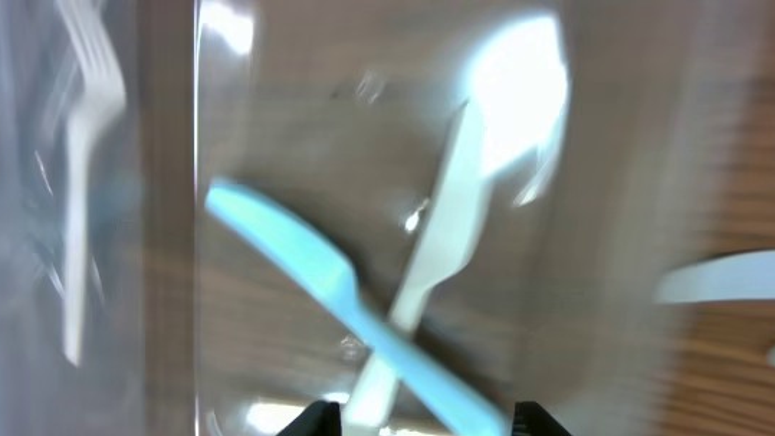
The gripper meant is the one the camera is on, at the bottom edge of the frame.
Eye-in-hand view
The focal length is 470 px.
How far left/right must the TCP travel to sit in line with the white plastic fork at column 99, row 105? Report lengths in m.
left by 0.140 m

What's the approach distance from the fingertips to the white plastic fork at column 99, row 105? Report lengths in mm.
138 mm

